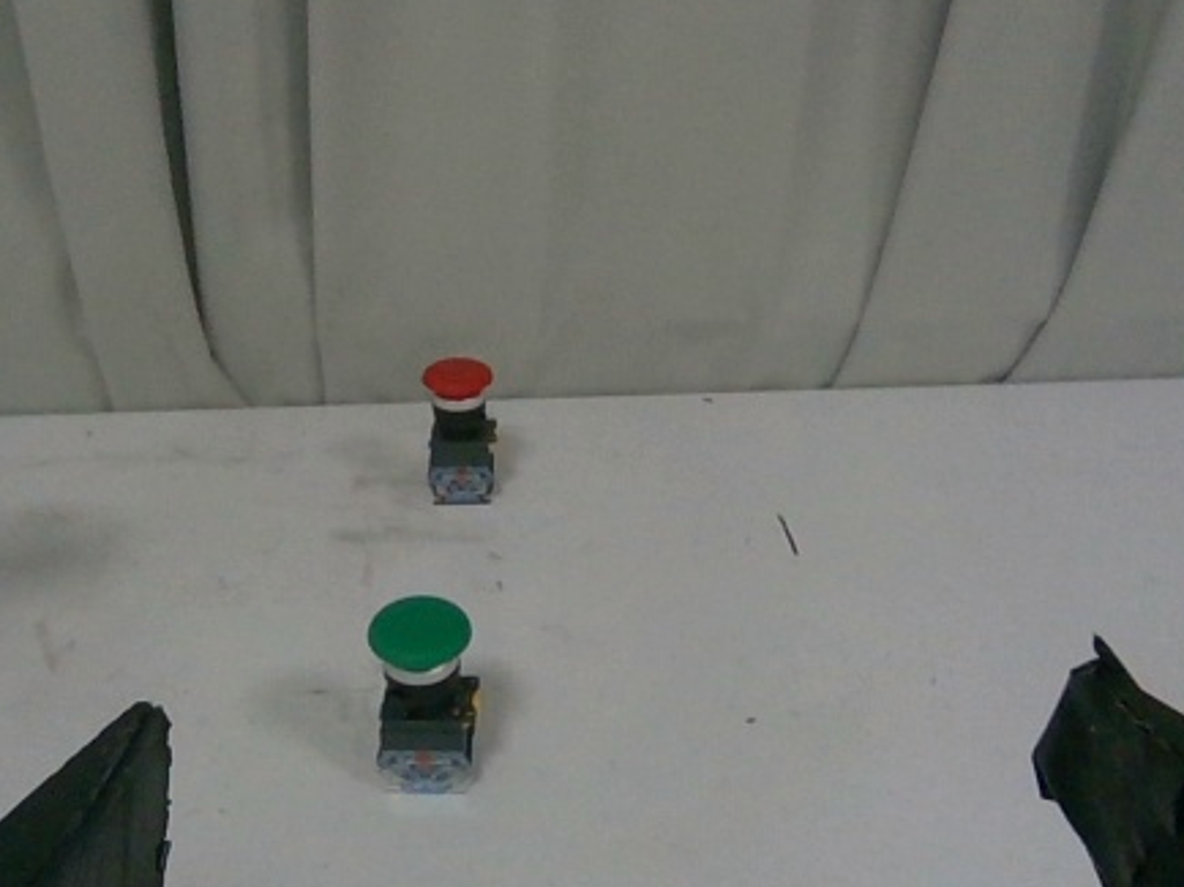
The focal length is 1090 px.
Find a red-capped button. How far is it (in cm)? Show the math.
Position in the image: (454, 380)
Edges: (424, 379), (492, 379)
Size in the image = 492 − 424 = 68 px
Physical size ≈ 3.6 cm
Depth = focal length × physical size ÷ size in the image = 1090 × 3.6 ÷ 68 = 57.7 cm
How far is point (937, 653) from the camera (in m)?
0.498
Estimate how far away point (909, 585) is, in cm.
54.1
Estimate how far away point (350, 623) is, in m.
0.525
